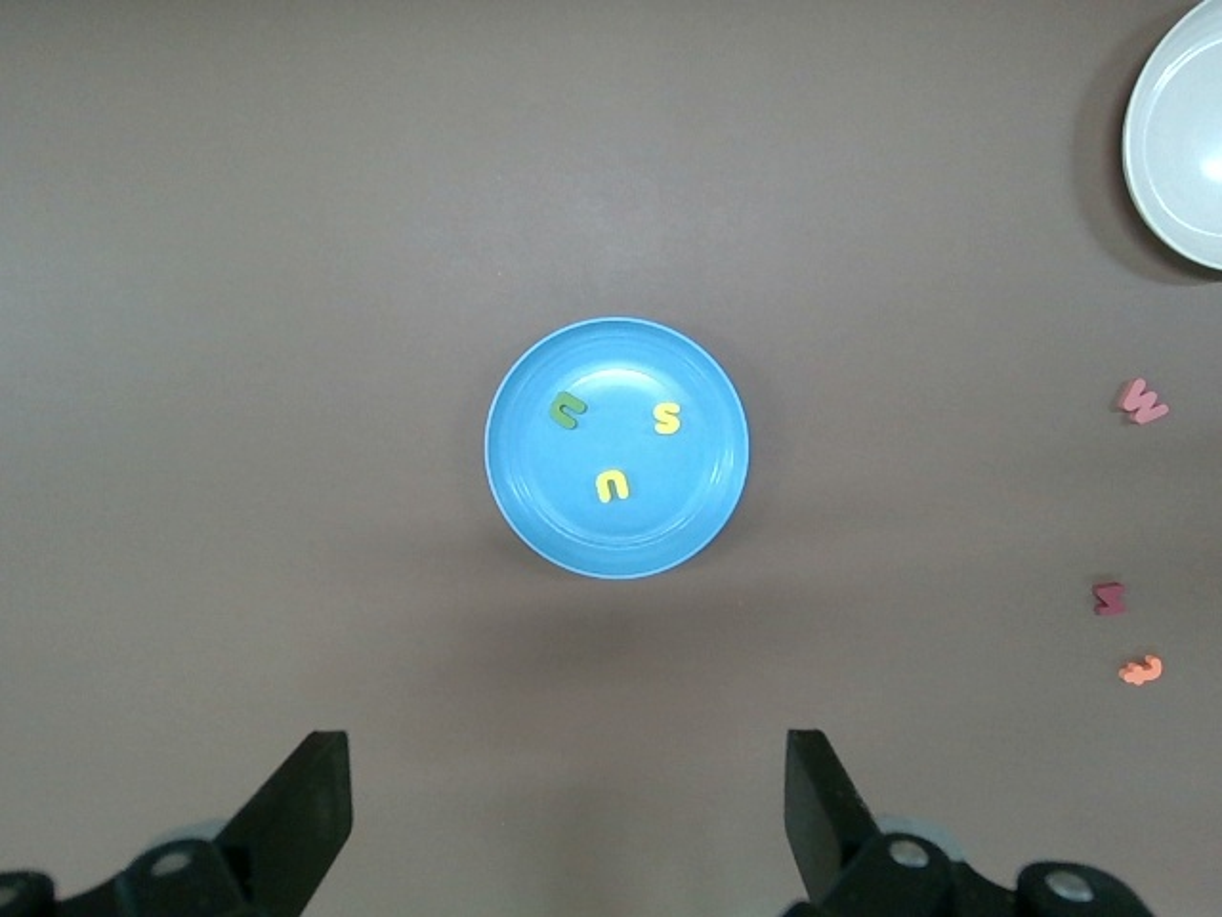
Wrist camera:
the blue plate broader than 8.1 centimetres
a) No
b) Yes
b) Yes
